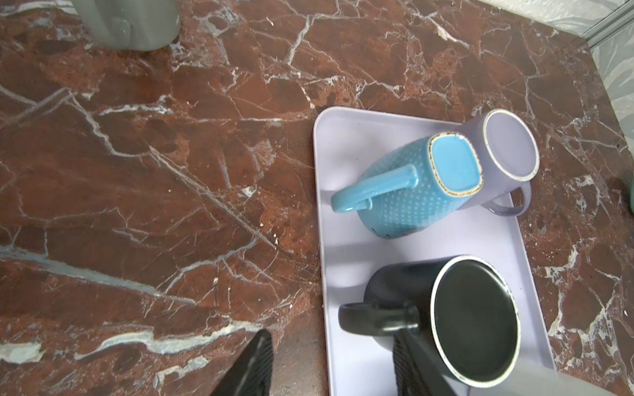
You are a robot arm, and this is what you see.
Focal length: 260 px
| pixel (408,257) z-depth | 27.8 cm |
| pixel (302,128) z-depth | 28.8 cm |
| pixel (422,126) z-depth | 33.1 cm |
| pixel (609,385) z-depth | 31.0 cm |
